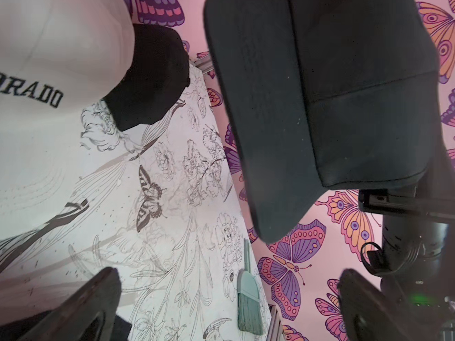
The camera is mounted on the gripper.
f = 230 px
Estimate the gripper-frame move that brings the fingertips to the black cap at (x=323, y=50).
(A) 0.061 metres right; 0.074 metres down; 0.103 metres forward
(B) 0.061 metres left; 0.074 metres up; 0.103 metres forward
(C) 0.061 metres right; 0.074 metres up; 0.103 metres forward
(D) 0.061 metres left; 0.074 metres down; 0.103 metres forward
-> (C)
